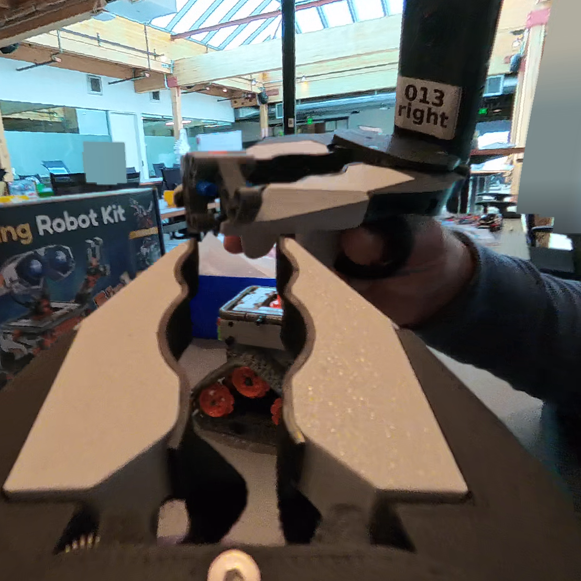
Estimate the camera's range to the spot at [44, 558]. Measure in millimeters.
Approximately 51 millimeters
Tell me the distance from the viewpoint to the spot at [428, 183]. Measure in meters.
Approximately 0.207 meters
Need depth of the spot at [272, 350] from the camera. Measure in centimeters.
Approximately 41.0 centimeters
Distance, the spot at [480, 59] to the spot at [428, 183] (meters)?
Approximately 0.072 meters
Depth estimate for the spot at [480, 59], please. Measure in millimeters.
Approximately 223 millimeters
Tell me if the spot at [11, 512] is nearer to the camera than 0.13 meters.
Yes
